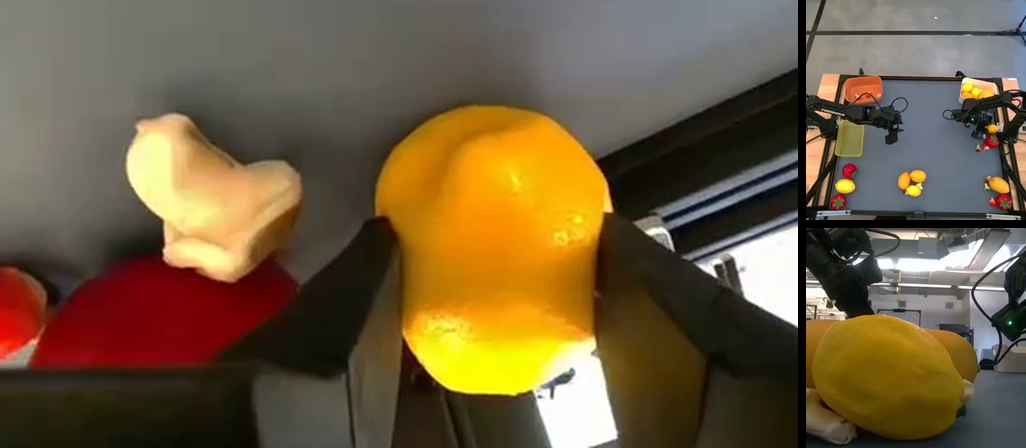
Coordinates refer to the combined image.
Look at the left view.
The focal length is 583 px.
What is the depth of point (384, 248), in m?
0.091
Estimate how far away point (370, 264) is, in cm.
8.5
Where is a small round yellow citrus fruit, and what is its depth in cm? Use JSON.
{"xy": [494, 250], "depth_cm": 9.2}
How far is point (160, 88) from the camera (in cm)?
9.5
